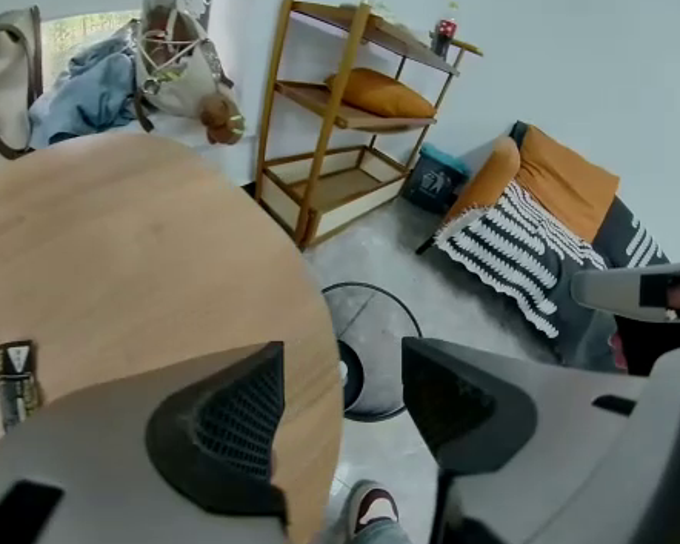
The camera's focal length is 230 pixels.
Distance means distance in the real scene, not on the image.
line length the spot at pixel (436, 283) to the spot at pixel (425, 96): 1011 millimetres.
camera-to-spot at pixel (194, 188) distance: 208 millimetres.
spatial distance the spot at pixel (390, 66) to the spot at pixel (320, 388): 1183 millimetres.
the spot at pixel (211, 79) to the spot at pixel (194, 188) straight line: 329 millimetres.
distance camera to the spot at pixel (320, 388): 148 millimetres.
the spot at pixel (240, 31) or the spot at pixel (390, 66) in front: The spot at pixel (240, 31).
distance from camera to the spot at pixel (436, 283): 902 millimetres.
